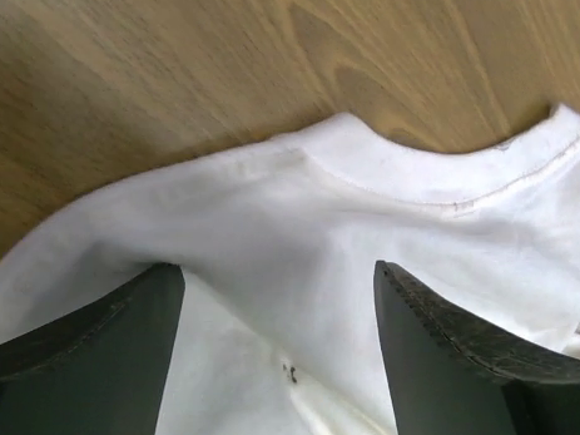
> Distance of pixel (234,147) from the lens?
approximately 15.8 cm
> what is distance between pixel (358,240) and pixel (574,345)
approximately 19.1 cm
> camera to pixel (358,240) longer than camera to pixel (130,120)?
yes
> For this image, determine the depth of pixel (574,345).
approximately 28.7 cm
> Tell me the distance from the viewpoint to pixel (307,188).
approximately 17.3 cm
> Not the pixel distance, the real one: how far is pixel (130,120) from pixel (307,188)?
approximately 6.4 cm
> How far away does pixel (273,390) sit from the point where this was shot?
approximately 18.4 cm
